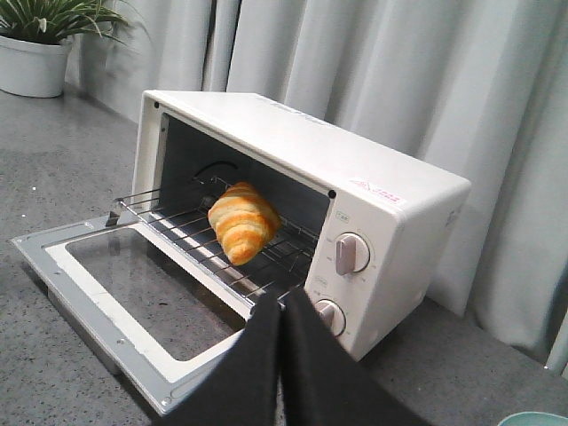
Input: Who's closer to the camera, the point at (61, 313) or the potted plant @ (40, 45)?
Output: the point at (61, 313)
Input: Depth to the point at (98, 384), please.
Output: approximately 0.383 metres
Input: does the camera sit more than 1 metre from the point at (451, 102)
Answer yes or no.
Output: no
